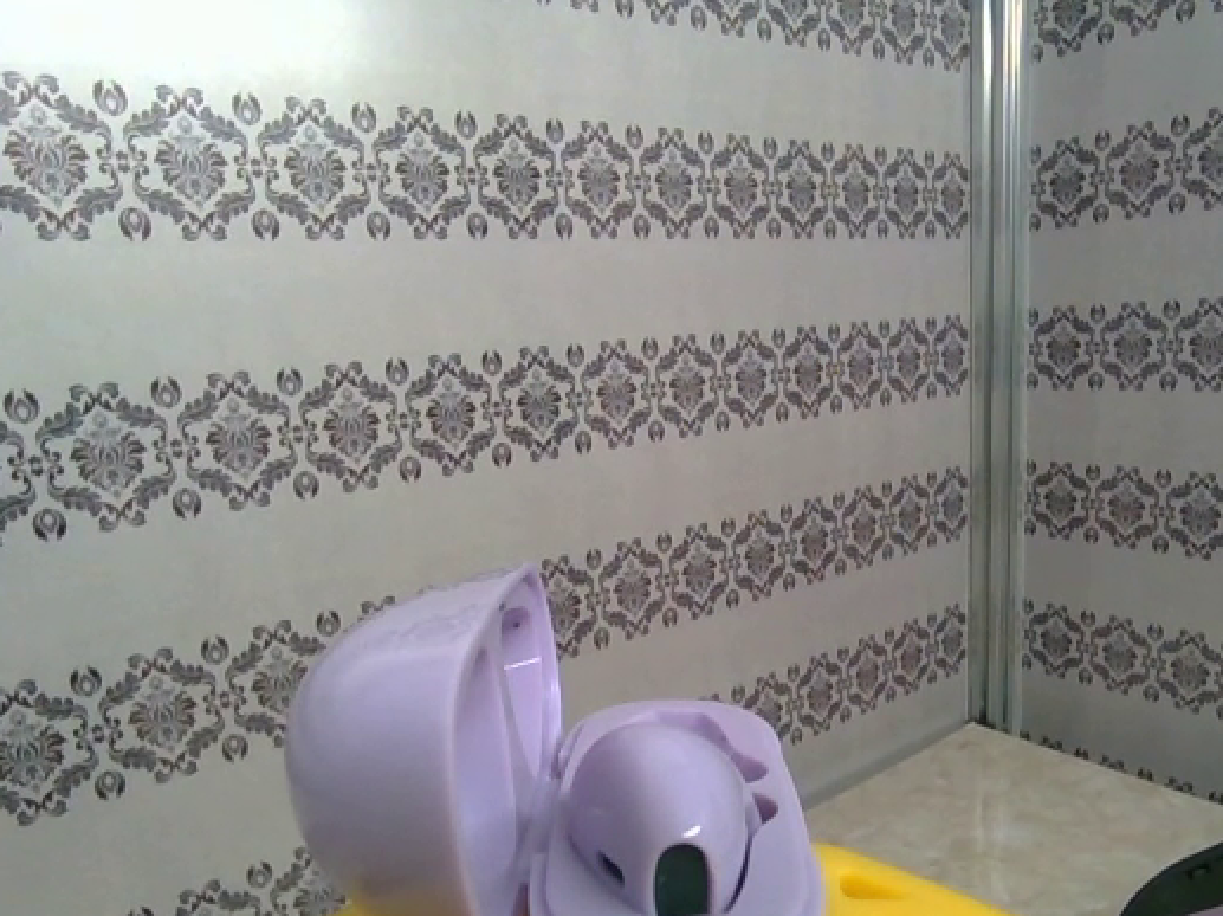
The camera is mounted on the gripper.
Prompt: Find the true width of the seated earbud.
Response: Approximately 0.5 inches.

Prompt: What is the depth value of the seated earbud?
Response: Approximately 2.3 inches.

